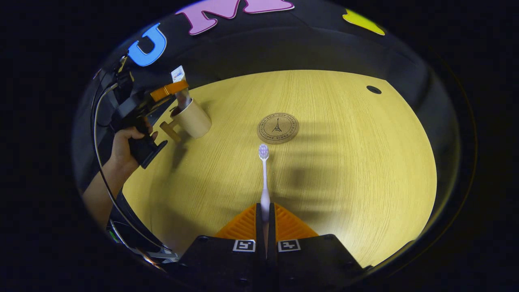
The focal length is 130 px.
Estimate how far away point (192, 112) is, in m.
0.260
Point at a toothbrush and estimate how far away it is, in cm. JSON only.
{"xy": [264, 149], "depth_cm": 18.1}
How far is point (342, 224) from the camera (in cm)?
13.2
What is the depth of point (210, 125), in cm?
32.5
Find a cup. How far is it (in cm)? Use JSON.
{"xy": [191, 119], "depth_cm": 26.7}
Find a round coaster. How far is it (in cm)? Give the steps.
Location: (278, 126)
Edges: (257, 128), (298, 128)
Size in the image = 298 - 257 = 41 px
Actual size ~ 8.5 cm
Distance = focal length * actual size / size in the image = 130 * 8.5 / 41 = 27.0 cm
